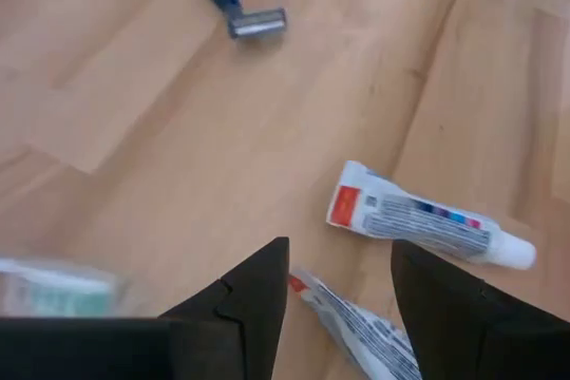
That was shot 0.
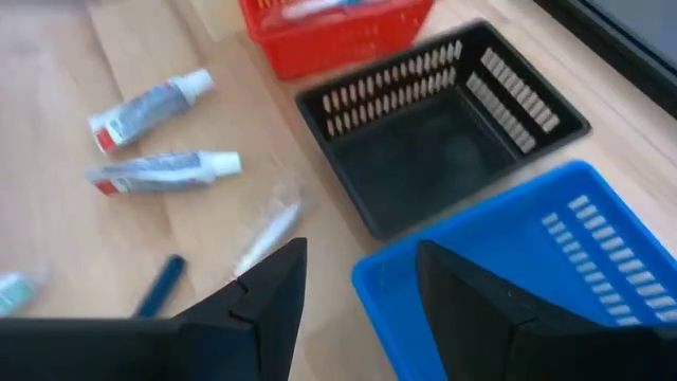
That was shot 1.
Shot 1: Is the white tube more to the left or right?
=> left
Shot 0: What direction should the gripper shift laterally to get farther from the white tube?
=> left
